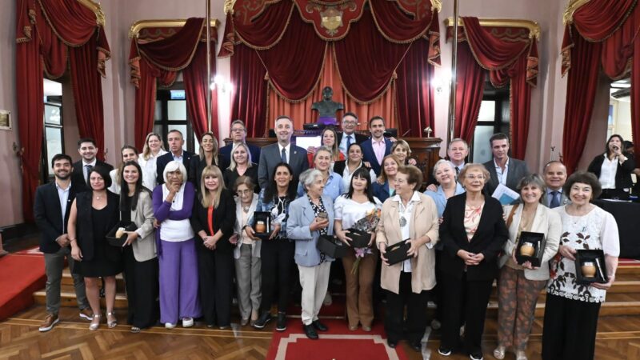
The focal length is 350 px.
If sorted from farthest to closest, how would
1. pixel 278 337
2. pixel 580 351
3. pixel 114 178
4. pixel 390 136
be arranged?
pixel 390 136
pixel 114 178
pixel 278 337
pixel 580 351

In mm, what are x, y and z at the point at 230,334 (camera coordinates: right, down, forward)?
(-796, 1369, 3094)

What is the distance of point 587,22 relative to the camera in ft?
19.2

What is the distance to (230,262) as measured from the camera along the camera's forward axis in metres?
3.17

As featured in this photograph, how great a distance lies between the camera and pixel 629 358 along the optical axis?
9.24 ft

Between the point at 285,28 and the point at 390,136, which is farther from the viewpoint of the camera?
the point at 285,28

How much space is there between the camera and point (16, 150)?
509 cm

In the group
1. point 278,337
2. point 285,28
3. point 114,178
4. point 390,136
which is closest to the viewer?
point 278,337

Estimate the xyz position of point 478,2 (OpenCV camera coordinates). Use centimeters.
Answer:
(336, -375, 741)

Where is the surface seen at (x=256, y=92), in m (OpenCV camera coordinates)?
(-1.36, -1.88, 7.50)

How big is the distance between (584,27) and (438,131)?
117 inches

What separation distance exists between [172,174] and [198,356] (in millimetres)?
1490

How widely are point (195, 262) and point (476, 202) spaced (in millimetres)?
2433

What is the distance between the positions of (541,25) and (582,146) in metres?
2.75

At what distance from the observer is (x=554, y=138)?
6.96 meters

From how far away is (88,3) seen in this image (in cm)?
632

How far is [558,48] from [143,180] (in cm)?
772

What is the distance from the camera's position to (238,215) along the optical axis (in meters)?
3.13

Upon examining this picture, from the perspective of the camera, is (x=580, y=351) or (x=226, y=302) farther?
(x=226, y=302)

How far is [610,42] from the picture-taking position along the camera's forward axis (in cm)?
553

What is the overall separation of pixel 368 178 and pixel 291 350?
1.53 meters

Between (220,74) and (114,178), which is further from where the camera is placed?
(220,74)

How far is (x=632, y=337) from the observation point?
3.16m
